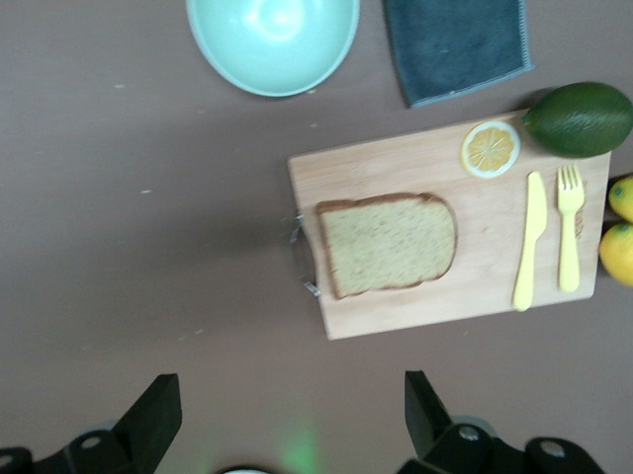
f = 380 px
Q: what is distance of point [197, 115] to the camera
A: About 38.4 cm from the camera.
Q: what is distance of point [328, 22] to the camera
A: About 32.4 cm from the camera.
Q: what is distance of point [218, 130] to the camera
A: About 39.1 cm from the camera.
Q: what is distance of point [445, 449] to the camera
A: About 9.7 cm from the camera.
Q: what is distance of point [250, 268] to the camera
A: About 45.8 cm from the camera.
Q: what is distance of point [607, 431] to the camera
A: About 57.6 cm from the camera.
